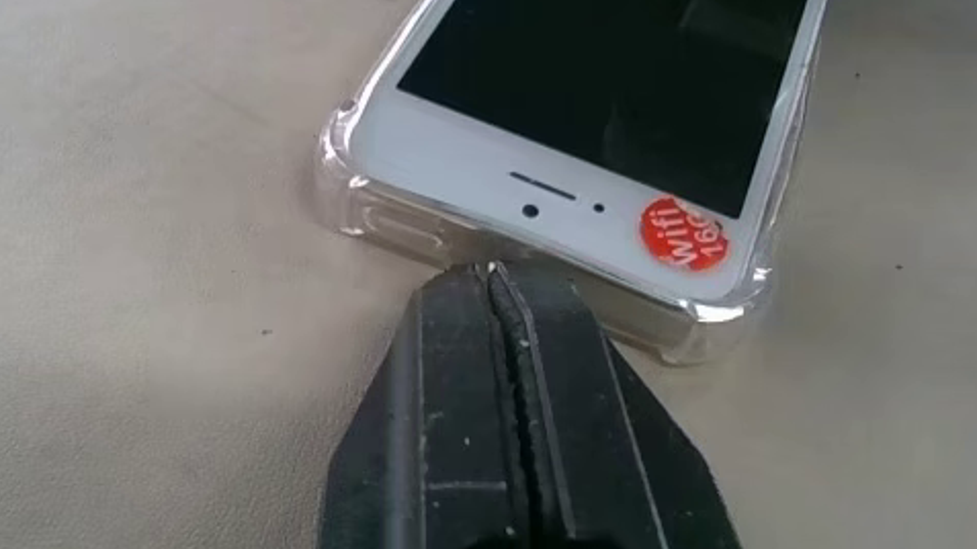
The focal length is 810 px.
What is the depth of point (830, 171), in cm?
12.2
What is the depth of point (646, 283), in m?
0.097
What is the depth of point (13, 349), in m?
0.093
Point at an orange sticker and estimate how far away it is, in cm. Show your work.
Pixel: (689, 232)
Edge pixels: (642, 216), (723, 261)
Size in the image = sqrt((723 - 642)^2 + (261 - 216)^2) = 93 px
Physical size: about 1.1 cm
Distance = focal length * physical size / size in the image = 810 * 1.1 / 93 = 9.6 cm
